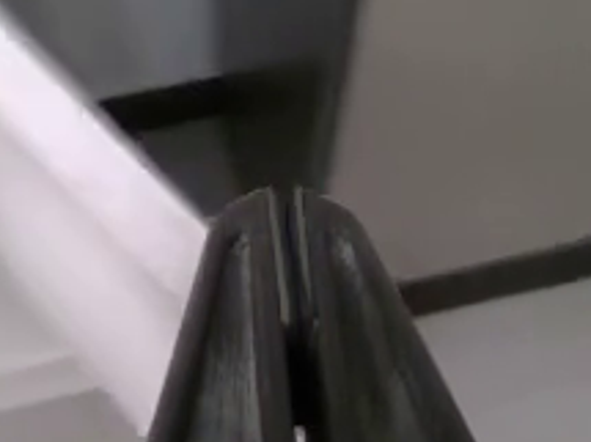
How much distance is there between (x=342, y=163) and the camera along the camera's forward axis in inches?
22.84

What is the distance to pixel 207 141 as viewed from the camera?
3.786 feet

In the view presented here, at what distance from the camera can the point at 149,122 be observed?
3.782ft

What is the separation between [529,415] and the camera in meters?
0.964

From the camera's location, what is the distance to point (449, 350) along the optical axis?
0.989 meters

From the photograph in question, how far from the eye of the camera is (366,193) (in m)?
0.639
